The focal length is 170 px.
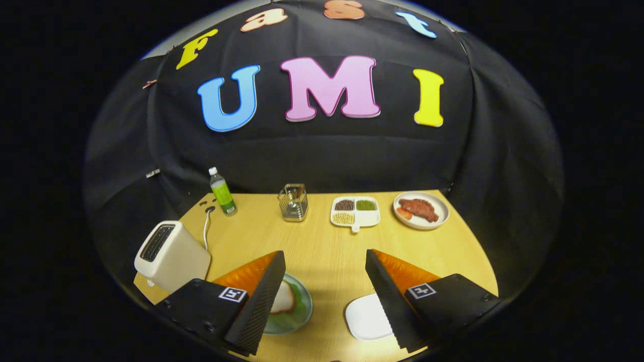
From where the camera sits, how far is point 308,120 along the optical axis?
23.06 inches

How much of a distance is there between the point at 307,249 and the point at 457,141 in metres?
0.830

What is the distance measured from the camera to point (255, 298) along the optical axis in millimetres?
65

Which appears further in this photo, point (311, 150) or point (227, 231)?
point (311, 150)

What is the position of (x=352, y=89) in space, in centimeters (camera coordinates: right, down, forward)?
(10.8, -38.4, 51.4)

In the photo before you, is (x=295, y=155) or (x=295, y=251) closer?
(x=295, y=251)

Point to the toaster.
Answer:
[171,256]

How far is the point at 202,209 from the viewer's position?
2.094ft

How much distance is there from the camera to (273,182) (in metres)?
0.728

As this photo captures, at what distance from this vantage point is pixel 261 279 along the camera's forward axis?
0.291 feet

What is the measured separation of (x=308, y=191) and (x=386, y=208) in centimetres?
34.7

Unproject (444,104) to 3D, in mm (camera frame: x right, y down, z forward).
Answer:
(527, -395, 501)

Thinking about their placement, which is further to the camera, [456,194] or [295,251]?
[456,194]

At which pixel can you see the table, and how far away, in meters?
[322, 247], 0.416 meters

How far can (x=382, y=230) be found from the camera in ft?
1.471

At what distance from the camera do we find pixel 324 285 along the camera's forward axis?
29.5 centimetres

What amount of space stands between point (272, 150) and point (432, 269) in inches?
28.08

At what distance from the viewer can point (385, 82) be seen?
1.607 feet

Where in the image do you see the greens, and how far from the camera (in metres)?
[300,308], 0.232 metres

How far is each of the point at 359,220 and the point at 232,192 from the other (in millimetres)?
658
